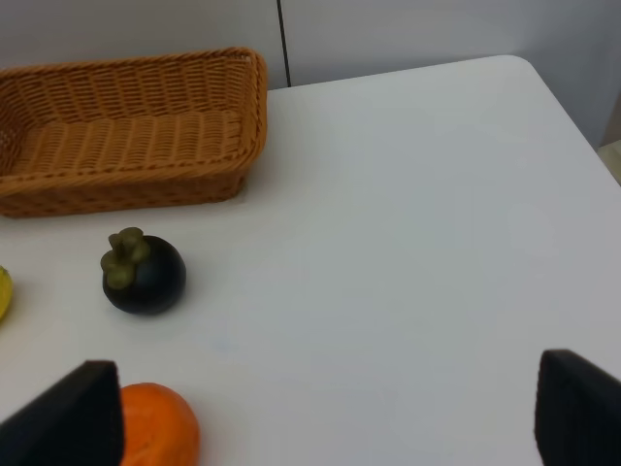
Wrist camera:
Operator: Next, the distance between the point at column 452, row 186 and the mangosteen at column 142, row 275.
[a] 5.6 inches [b] 2.7 inches [c] 11.6 inches
Robot: [c] 11.6 inches
Operator: Next, the distance between the point at column 584, row 35 and the point at column 209, row 71.
[a] 9.4 inches [b] 5.0 inches [c] 17.8 inches
Robot: [c] 17.8 inches
Operator: Next, the distance between the point at column 246, row 437 and the point at column 125, row 37.
[a] 29.3 inches [b] 44.7 inches [c] 19.2 inches [d] 12.6 inches
Robot: [c] 19.2 inches
Operator: Next, the distance between the point at column 403, row 94 and the point at column 585, row 403.
[a] 42.0 inches [b] 23.7 inches
Robot: [b] 23.7 inches
Operator: What's the z-distance of the mangosteen at column 142, row 275 from the camera?
[a] 17.4 inches [b] 8.3 inches [c] 36.5 inches [d] 3.9 inches
Robot: [a] 17.4 inches
Operator: Which is the closer of the two, the point at column 209, row 71 or the point at column 246, row 437?
[a] the point at column 209, row 71 [b] the point at column 246, row 437
Robot: [b] the point at column 246, row 437
Operator: The point at column 585, row 403 vs the point at column 452, row 186: is the first one nearer the camera?
[a] Yes [b] No
Robot: [a] Yes
Operator: Find the depth of the point at column 125, row 37.
[a] 26.7 inches [b] 38.9 inches [c] 18.3 inches
Robot: [a] 26.7 inches
